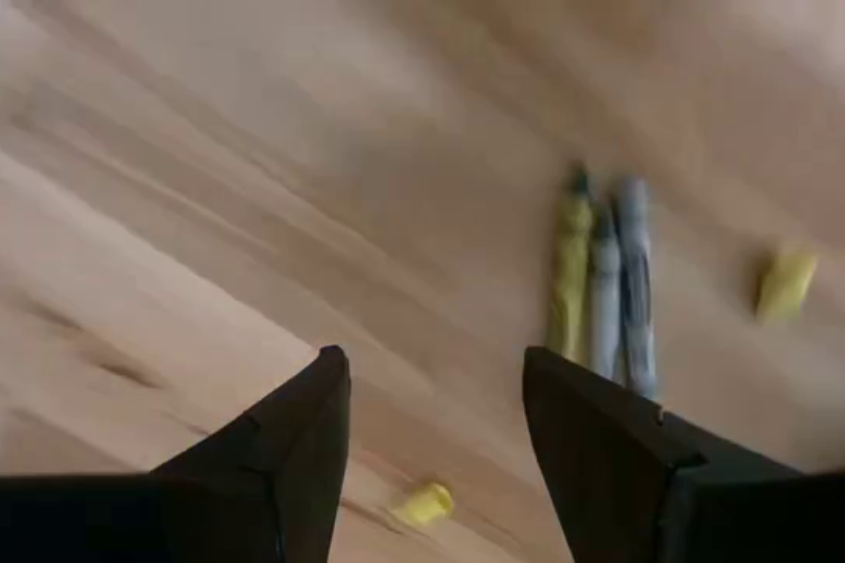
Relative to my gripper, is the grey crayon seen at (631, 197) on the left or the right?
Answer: That's right.
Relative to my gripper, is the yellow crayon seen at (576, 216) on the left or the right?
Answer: That's right.
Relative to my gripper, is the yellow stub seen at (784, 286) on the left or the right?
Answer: That's right.
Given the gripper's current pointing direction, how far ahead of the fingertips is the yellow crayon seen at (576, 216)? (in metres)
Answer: 0.065 m.
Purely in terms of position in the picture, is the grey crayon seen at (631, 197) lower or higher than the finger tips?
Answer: In the picture, the grey crayon seen at (631, 197) appears higher than the finger tips.
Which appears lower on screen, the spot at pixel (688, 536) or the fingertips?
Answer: In the picture, the spot at pixel (688, 536) appears lower than the fingertips.
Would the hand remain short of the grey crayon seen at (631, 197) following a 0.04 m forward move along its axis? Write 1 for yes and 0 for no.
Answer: 1
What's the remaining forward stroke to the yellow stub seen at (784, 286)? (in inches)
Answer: Still 2.3 in.
